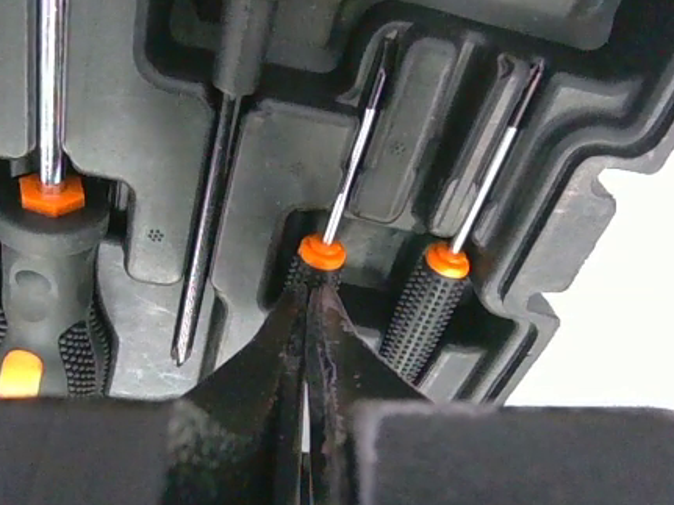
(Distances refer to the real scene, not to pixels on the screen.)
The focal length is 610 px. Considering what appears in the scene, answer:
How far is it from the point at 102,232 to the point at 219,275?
0.080ft

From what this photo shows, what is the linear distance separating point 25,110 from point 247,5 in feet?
0.135

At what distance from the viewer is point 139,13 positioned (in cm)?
9.1

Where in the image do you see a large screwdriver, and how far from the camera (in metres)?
(46, 277), 0.118 metres

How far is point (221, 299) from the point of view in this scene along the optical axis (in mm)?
130

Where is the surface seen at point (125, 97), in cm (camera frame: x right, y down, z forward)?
(-3.5, -2.6, 9.9)

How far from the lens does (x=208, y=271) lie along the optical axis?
125 millimetres

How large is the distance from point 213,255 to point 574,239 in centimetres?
7.1

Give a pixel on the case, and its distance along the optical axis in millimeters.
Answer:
(585,25), 119 millimeters

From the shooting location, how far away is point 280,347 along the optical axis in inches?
3.96

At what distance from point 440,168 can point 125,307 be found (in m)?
0.071

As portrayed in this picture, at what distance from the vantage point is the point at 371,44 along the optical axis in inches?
3.91

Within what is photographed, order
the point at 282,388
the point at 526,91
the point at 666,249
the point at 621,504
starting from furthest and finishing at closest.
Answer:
1. the point at 666,249
2. the point at 526,91
3. the point at 282,388
4. the point at 621,504

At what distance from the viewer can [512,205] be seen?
0.392 ft

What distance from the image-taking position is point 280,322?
0.113 meters

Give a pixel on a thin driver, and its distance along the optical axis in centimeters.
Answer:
(319,254), 12.4 centimeters

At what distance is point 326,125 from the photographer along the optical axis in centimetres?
10.4

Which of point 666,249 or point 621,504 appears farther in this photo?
point 666,249

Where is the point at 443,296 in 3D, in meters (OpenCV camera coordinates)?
(0.022, 0.009, 0.132)

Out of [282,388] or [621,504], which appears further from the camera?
[282,388]
